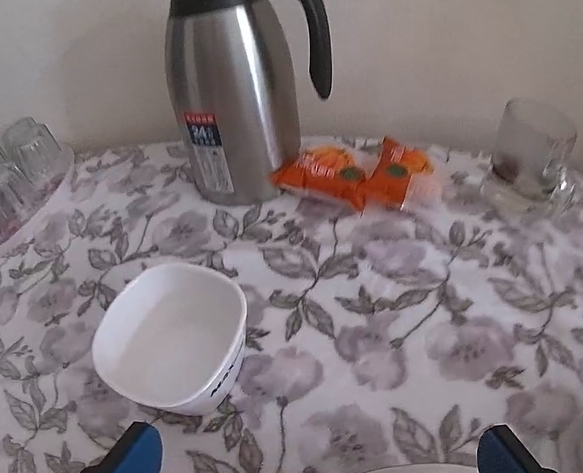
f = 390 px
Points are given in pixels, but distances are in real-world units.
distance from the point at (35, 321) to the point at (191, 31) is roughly 13.0 inches
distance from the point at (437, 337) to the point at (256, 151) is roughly 9.6 inches
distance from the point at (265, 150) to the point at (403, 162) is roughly 5.5 inches
